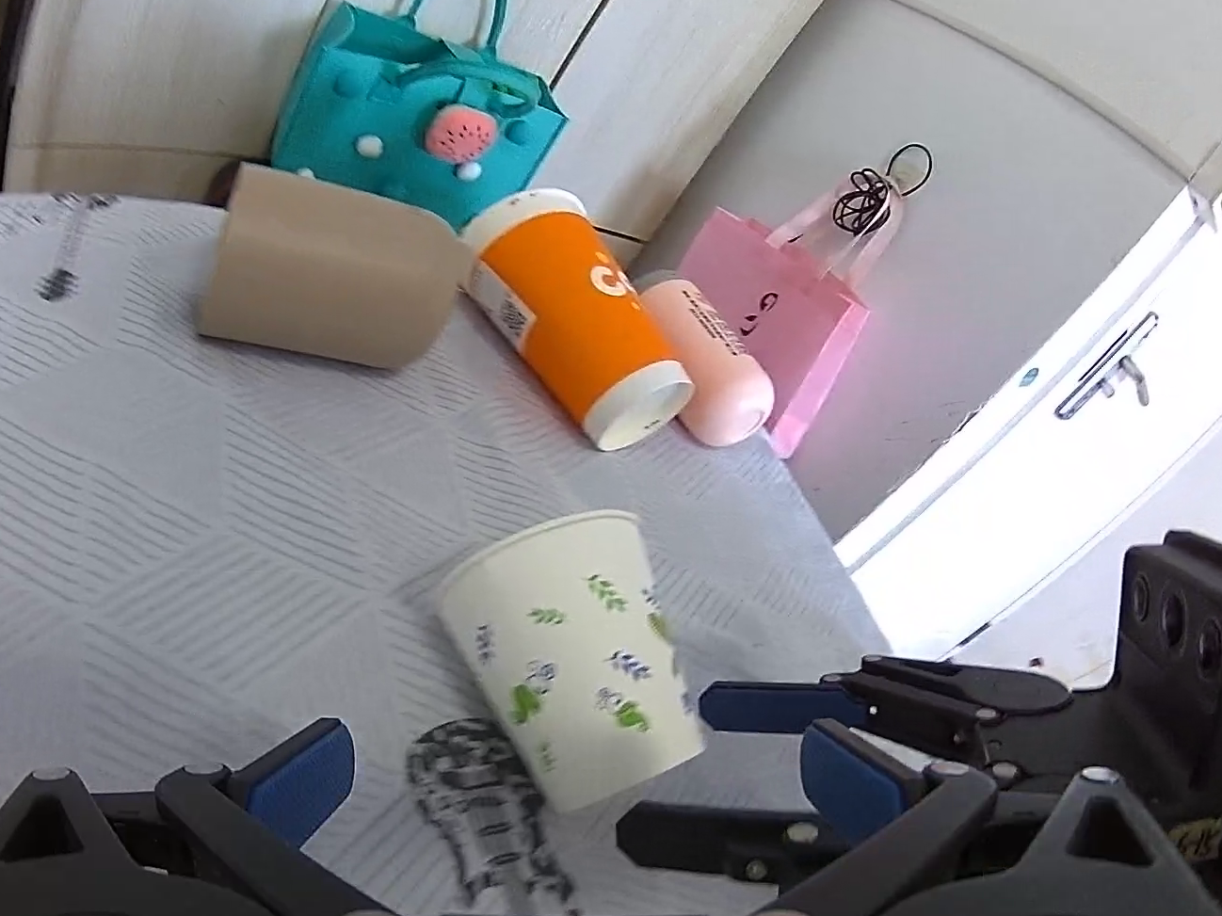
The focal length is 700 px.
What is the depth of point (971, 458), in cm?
82.4
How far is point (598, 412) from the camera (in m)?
0.333
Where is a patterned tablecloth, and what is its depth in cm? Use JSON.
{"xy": [90, 471], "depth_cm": 19.7}
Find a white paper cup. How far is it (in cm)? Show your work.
Pixel: (577, 659)
Opposite edges: (522, 531), (627, 789)
Apparent size = √((627 - 522)² + (789 - 531)²) = 279 px
True size ≈ 8.2 cm
Distance from the camera = focal length · true size / apparent size = 700 · 8.2 / 279 = 20.6 cm
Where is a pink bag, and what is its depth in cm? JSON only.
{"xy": [779, 299], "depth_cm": 89.4}
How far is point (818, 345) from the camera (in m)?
0.833
